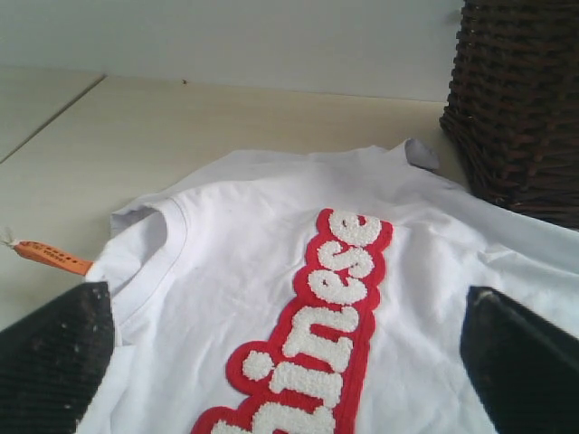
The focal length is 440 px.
Tell me whether the orange tag at (50, 256) is closer to the camera than the surface at (475, 210).
yes

Tell me whether the surface at (215, 140) is closer to the camera than the surface at (194, 359).
no

Tell me whether the surface at (286, 215) is closer to the camera than the surface at (469, 356).
no

How far is the orange tag at (50, 256) from the surface at (475, 210)? No need to be exact.
35cm

What's the camera depth reading for the surface at (337, 164)? No need to be exact.
48cm

How far is the surface at (310, 191) from me, looking through this camera? No need to be exact.
44cm

